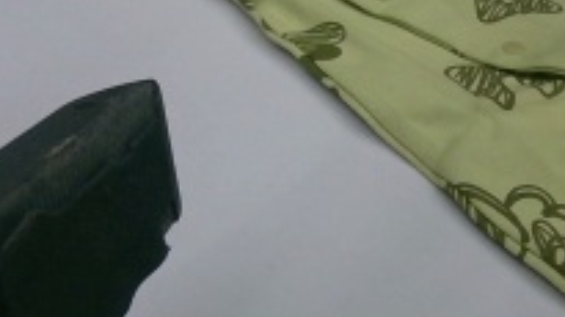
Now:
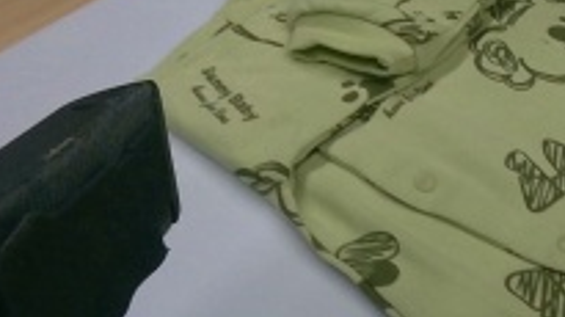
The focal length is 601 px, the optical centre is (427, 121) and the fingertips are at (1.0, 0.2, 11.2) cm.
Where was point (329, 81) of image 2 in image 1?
out of view
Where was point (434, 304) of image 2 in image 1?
[371, 78]
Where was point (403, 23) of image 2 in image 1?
out of view
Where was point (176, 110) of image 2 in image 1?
out of view
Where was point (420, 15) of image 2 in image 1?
out of view
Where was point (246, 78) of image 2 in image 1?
out of view
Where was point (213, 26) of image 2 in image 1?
out of view
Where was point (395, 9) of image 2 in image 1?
out of view
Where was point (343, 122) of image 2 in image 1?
out of view
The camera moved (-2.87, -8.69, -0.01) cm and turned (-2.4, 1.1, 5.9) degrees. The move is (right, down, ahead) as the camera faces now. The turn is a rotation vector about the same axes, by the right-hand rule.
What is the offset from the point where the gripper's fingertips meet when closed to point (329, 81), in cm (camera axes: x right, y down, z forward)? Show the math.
Match in image 1: out of view, so can't triangulate
Depth by eye ≈ 28.2 cm
Right of the camera = (x − centre x) × depth ÷ focal length = (329 − 427) × 28.2 ÷ 601 = -4.6 cm
Down from the camera = (y − centre y) × depth ÷ focal length = (81 − 121) × 28.2 ÷ 601 = -1.9 cm
Offset = (right, down, depth) − fingertips = (-4.6, -1.9, 28.2) − (1.0, 0.2, 11.2) = (-5.6, -2.1, 17.0) cm
Would the fingertips close on that exact spot? no
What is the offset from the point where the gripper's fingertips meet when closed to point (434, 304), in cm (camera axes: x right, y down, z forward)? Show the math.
Match in image 1: (371, 78)
Lens distortion: small
With the camera's turn undone = (371, 78) rotated by (2.4, -1.1, -5.9) degrees = (354, 59)
Disparity in y = 59 − 304 = -245 px
Pixels from centre = 59 − 121 = -62 px
Depth = (focal length × move down − pixels from centre × move ahead) ÷ disparity = (601 × (-8.69) − (-62) × (-0.01)) ÷ (-245) = (-5222.69 − 0.62) ÷ (-245) = -5223.31 ÷ (-245) = 21.3 cm
Right of the camera = (x − centre x) × depth ÷ focal length = (434 − 427) × 21.3 ÷ 601 = 0.2 cm
Down from the camera = (y − centre y) × depth ÷ focal length = (304 − 121) × 21.3 ÷ 601 = 6.5 cm
Offset = (right, down, depth) − fingertips = (0.2, 6.5, 21.3) − (1.0, 0.2, 11.2) = (-0.8, 6.3, 10.1) cm
Would the fingertips close on that exact spot? no
